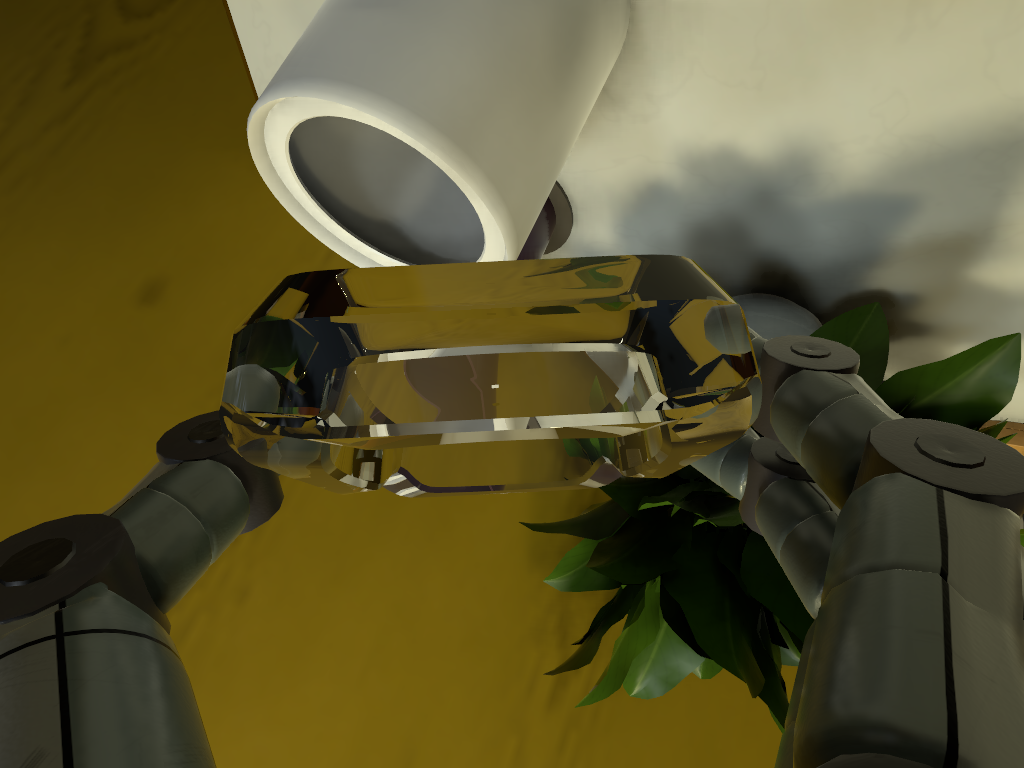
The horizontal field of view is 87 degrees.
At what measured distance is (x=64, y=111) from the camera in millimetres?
482

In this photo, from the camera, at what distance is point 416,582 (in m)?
0.43

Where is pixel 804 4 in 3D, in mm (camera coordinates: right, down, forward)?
(131, -170, 243)

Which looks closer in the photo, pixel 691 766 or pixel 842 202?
pixel 842 202

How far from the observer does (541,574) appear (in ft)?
1.47

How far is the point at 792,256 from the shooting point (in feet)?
1.25

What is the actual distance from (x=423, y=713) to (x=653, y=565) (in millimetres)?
224

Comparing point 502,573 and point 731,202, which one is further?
point 502,573

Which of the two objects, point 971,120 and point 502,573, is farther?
point 502,573

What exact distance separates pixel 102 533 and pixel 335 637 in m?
0.38

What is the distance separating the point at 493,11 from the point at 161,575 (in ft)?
0.70

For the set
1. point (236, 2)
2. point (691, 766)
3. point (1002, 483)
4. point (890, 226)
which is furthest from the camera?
point (691, 766)

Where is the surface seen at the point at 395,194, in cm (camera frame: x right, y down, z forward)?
(-6.6, -10.7, 30.6)

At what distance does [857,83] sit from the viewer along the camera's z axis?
0.27 meters

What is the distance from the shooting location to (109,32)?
0.51 metres

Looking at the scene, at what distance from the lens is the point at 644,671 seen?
1.309 ft

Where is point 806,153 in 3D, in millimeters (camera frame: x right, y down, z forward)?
(167, -131, 308)

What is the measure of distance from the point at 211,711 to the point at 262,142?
377 mm

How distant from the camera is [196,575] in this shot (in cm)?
8.8

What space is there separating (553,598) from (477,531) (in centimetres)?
8.2

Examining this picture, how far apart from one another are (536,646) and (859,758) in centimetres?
43.0

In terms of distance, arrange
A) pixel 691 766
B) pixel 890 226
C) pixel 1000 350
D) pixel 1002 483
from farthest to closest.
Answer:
pixel 691 766 > pixel 890 226 > pixel 1000 350 > pixel 1002 483

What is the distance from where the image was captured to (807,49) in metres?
0.26
